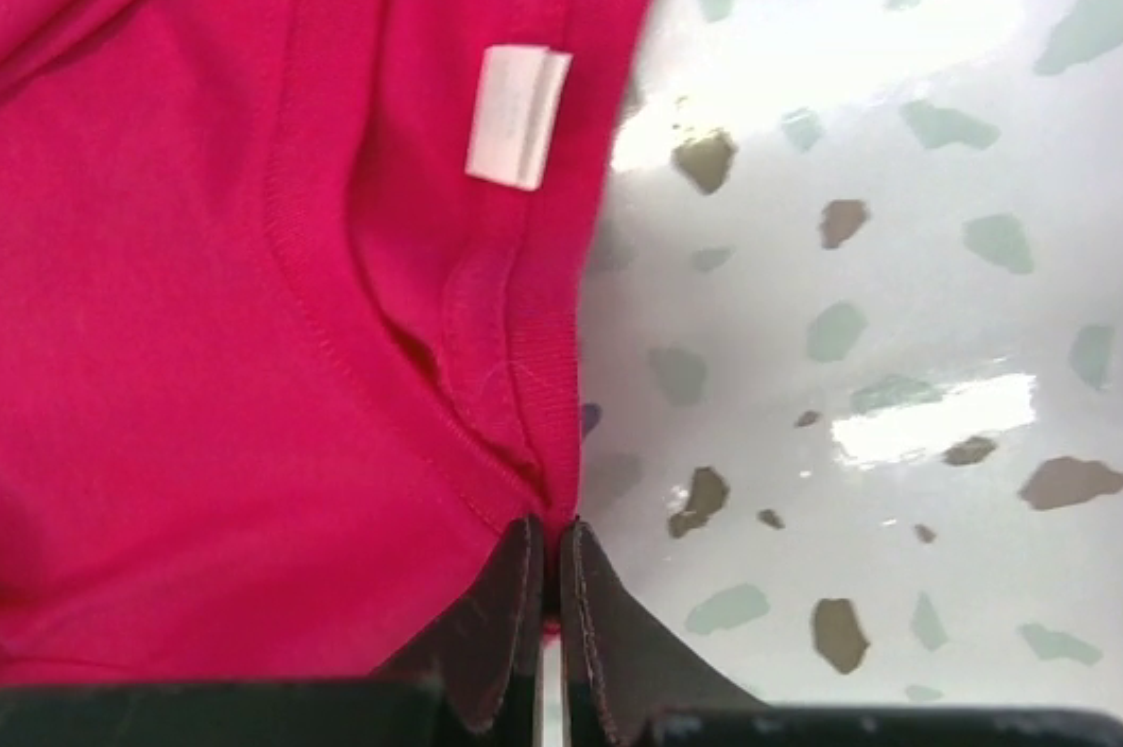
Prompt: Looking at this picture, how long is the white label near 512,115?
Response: approx. 3 cm

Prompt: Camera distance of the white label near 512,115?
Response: approx. 18 cm

